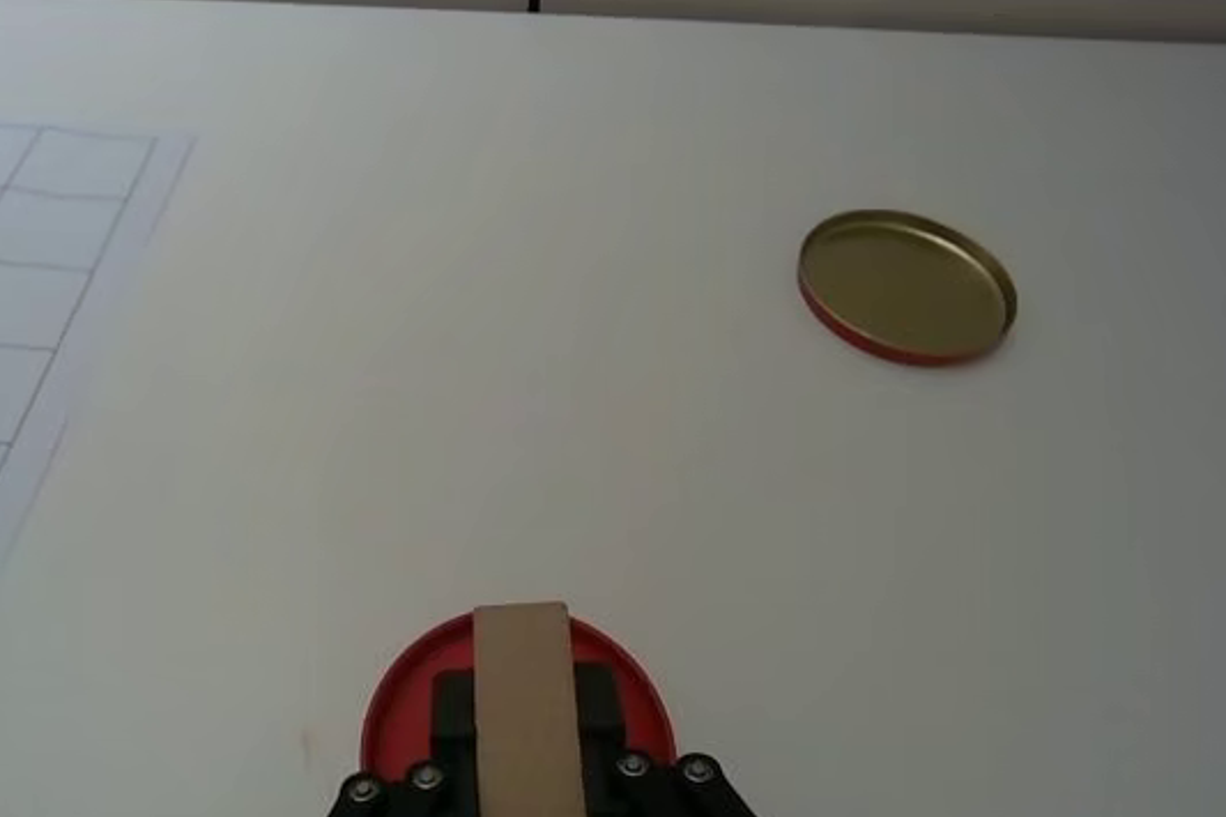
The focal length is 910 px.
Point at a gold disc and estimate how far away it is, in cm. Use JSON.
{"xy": [909, 288], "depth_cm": 29.2}
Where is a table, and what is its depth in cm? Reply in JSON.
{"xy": [458, 348], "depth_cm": 27.0}
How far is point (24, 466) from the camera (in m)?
0.242
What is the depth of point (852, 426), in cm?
26.5
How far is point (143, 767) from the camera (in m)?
0.210
